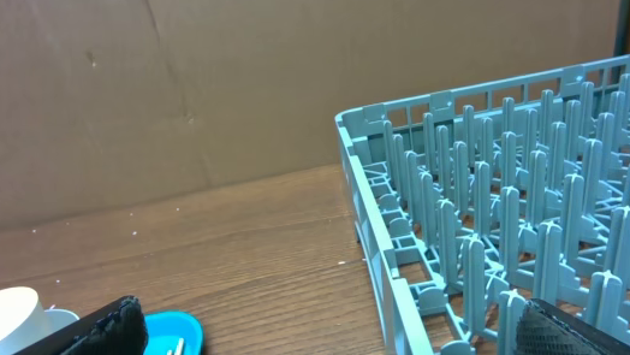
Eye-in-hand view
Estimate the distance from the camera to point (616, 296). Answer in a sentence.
It's about 8.1 inches away.

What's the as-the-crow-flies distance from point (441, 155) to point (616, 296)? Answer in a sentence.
My estimate is 13.0 inches.

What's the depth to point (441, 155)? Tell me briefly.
Depth: 20.6 inches.

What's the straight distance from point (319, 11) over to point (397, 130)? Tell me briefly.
roughly 7.8 inches

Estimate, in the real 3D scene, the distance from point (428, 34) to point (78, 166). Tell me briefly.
Roughly 22.3 inches.

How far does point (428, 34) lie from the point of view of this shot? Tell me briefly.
Close to 22.1 inches.

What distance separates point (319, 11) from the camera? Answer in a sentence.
Its depth is about 21.3 inches.

